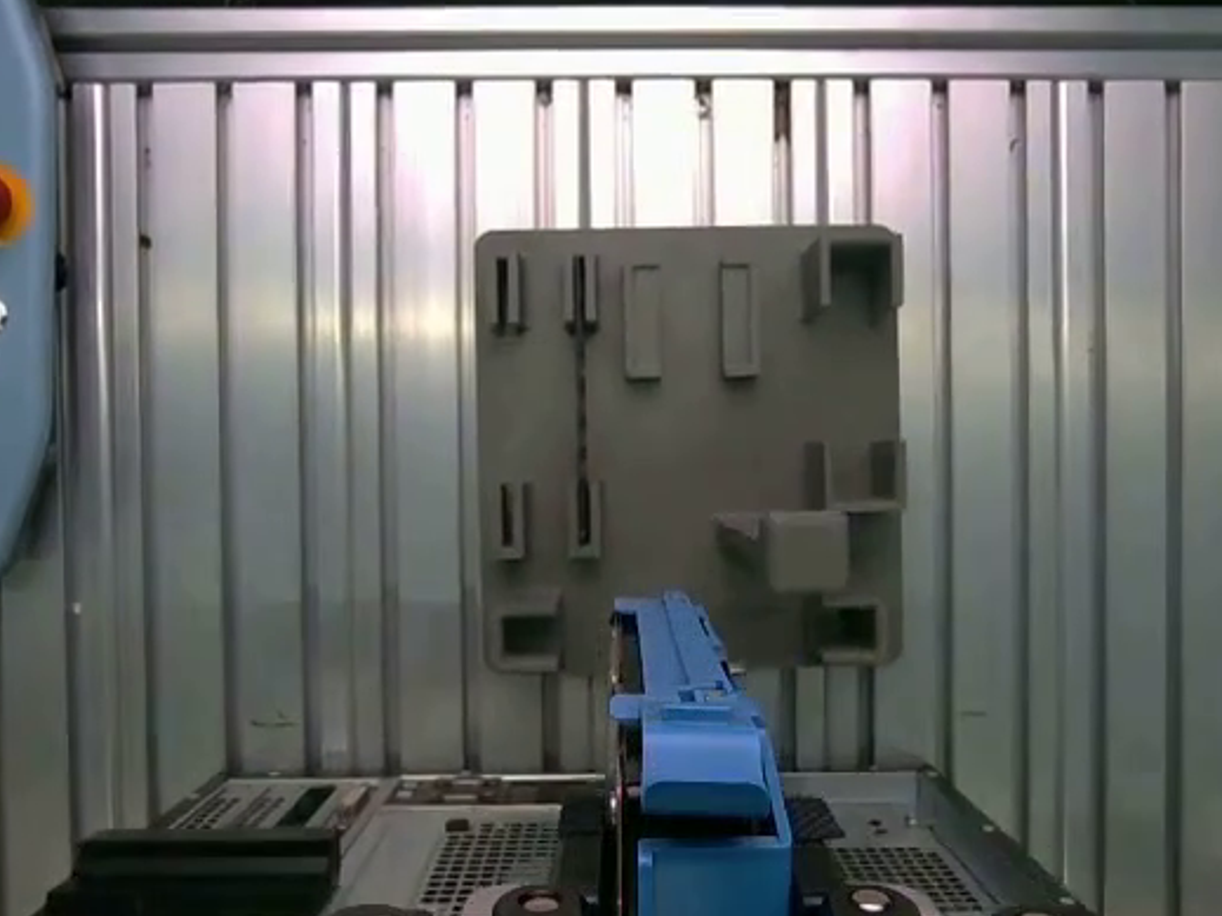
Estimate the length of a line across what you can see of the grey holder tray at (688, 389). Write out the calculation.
Actual size ~ 20.3 cm
Edge pixels: (478, 453), (904, 446)
Size in the image = sqrt((904 - 478)**2 + (453 - 446)**2) = 426 px
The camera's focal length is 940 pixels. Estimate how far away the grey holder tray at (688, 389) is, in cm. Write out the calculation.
Depth = focal length * actual size / size in the image = 940 * 20.3 / 426 = 44.8 cm
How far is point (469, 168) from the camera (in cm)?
47.2
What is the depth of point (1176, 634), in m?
0.475
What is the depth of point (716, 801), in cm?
13.1
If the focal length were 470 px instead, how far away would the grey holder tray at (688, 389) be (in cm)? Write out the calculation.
Depth = focal length * actual size / size in the image = 470 * 20.3 / 426 = 22.4 cm
